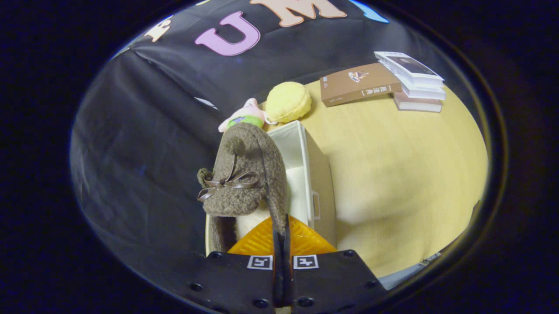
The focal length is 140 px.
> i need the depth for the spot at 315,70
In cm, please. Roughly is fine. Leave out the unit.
62
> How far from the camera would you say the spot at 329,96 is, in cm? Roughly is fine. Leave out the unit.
40
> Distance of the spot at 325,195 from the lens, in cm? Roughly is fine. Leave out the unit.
24
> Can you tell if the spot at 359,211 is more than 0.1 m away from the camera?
Yes.
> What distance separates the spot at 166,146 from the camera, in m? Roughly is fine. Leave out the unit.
0.53
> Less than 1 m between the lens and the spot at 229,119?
Yes.
